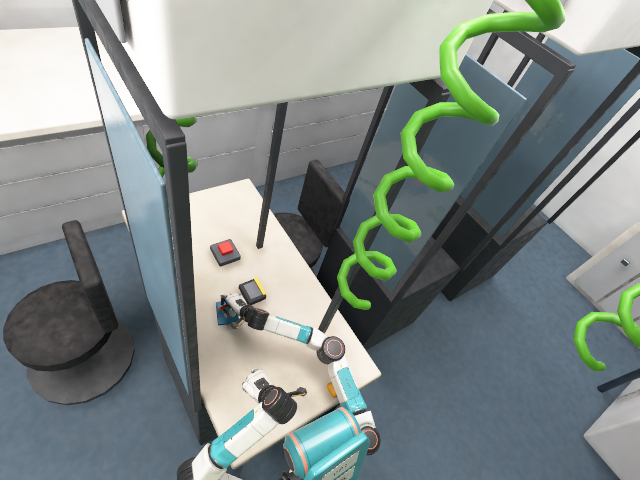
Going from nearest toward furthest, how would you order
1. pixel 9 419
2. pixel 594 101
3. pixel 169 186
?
pixel 169 186 → pixel 594 101 → pixel 9 419

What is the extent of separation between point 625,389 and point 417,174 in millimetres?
3228

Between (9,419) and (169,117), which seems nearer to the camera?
(169,117)

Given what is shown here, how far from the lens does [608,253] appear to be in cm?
311.2

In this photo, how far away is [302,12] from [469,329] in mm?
2847

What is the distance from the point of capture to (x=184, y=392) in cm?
181.2

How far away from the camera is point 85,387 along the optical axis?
6.715ft

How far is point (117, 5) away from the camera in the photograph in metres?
0.469

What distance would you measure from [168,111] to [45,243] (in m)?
2.675

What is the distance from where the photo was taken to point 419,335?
9.138 ft

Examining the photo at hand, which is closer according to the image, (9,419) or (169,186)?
(169,186)

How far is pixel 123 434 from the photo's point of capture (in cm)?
202.7

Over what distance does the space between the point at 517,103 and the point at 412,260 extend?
80.7cm

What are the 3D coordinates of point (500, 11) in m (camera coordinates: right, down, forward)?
(1.741, -2.204, 3.753)

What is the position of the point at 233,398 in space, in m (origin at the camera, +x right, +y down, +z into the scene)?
(-0.333, 0.610, 1.496)

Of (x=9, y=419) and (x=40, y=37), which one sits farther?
(x=40, y=37)

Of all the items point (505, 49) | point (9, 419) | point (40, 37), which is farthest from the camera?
point (505, 49)

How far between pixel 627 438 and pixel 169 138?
3021mm

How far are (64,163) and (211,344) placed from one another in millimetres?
1480

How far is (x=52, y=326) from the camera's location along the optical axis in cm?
177.4

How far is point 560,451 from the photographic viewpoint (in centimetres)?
248.2

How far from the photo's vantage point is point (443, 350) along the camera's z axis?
9.029ft

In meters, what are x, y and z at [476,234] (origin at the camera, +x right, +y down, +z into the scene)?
(1.053, -0.037, 2.617)
